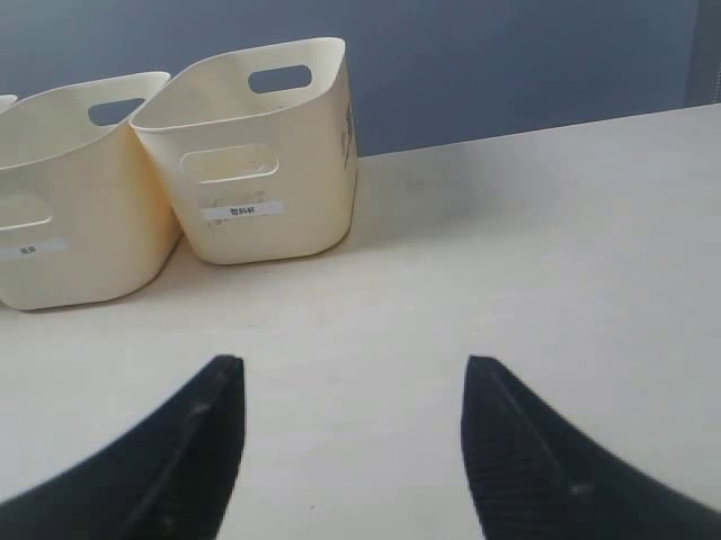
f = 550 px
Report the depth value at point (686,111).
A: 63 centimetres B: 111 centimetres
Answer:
A
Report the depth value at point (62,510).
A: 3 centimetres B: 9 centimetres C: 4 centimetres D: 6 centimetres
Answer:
D
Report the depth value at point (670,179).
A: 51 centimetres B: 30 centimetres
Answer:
A
